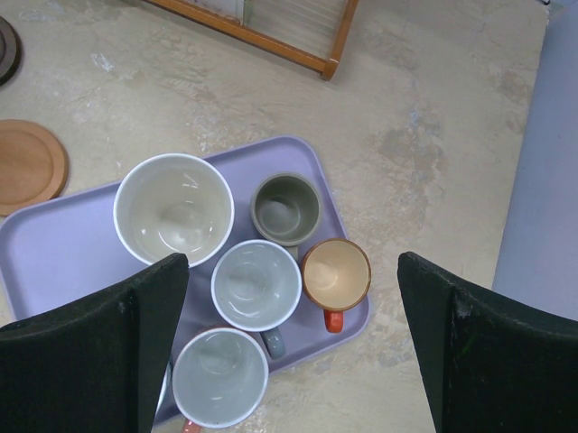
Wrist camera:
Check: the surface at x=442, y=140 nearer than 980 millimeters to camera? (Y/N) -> Y
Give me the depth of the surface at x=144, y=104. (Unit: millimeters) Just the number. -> 359
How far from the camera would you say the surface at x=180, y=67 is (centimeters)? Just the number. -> 37.2
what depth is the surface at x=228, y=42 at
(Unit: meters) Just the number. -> 0.388
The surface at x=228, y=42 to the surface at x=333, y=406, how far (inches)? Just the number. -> 15.8
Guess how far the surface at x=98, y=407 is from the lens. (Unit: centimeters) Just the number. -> 8.2
